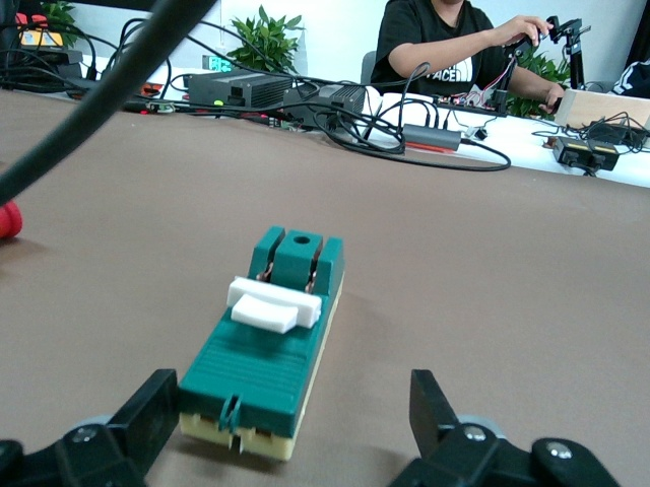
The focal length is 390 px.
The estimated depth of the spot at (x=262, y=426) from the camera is 13.7 cm.
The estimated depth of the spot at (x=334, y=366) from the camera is 19.2 cm.
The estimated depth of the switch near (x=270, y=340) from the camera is 16.2 cm.
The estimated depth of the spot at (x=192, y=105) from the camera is 65.0 cm.
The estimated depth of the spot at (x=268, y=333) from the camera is 16.5 cm.
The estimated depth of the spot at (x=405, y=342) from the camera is 21.4 cm.
